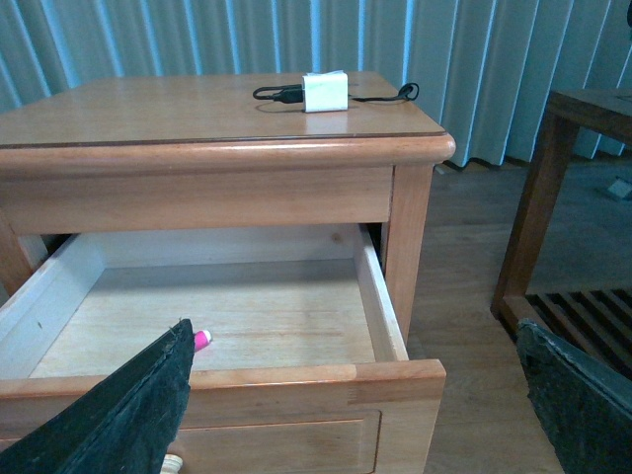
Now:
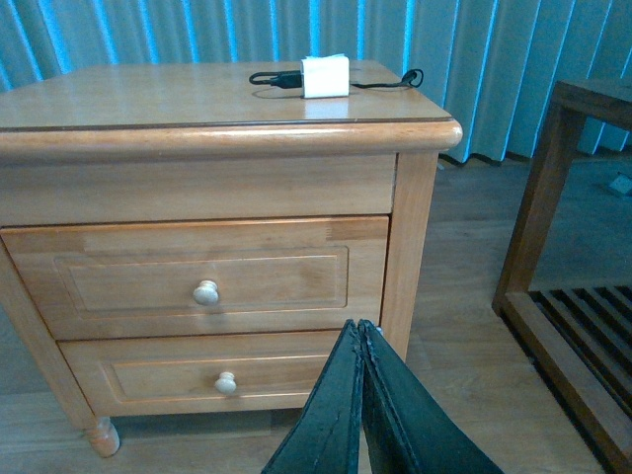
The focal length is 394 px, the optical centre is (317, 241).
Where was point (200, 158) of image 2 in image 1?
[208, 171]
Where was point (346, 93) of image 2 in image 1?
[345, 107]
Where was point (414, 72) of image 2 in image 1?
[410, 86]
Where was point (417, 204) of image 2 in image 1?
[413, 214]
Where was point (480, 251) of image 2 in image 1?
[479, 255]
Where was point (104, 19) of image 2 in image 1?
[109, 28]
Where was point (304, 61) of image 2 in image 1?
[305, 78]
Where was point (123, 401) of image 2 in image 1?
hidden
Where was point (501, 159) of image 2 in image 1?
[500, 163]
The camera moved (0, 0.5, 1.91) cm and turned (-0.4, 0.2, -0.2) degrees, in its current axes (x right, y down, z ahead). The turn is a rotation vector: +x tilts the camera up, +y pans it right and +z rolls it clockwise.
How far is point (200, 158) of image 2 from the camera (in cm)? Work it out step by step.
Same point in image 1: (208, 171)
Lens distortion: small
With the camera's turn undone = (208, 171) rotated by (0.4, -0.2, 0.2) degrees = (207, 168)
Shift in y = 168 - 158 = 10 px
Pixels from centre = 168 - 241 = -73 px
Depth = (focal length * move down - pixels from centre * move ahead) / shift = (394 * 0.5 - (-73) * 1.91) / 10 = (197 - (-139.43)) / 10 = 336.43 / 10 = 33.6 cm
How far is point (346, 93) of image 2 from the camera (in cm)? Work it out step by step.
Same point in image 1: (345, 107)
Lens distortion: small
With the camera's turn undone = (345, 107) rotated by (0.4, -0.2, 0.2) degrees = (344, 104)
Shift in y = 104 - 93 = 11 px
Pixels from centre = 104 - 241 = -137 px
Depth = (focal length * move down - pixels from centre * move ahead) / shift = (394 * 0.5 - (-137) * 1.91) / 11 = (197 - (-261.67)) / 11 = 458.67 / 11 = 41.7 cm
